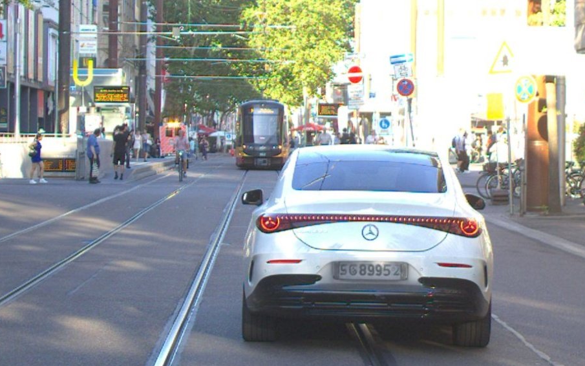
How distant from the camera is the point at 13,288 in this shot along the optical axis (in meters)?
22.0

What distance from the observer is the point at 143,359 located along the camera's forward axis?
49.6ft

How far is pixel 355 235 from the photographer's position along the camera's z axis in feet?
49.4

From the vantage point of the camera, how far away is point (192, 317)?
19.0m

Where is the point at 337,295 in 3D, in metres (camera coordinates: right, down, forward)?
(0.30, 0.76, 14.99)

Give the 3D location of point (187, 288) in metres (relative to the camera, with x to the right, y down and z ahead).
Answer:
(-1.04, 1.04, 22.05)

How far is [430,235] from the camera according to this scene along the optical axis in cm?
1506

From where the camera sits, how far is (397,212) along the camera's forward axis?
15.1 metres

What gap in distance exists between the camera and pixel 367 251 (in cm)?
1505

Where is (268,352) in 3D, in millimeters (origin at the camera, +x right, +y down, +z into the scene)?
(-169, 1184, 15558)

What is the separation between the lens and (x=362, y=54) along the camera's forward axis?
2799 inches

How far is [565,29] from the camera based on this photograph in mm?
45079
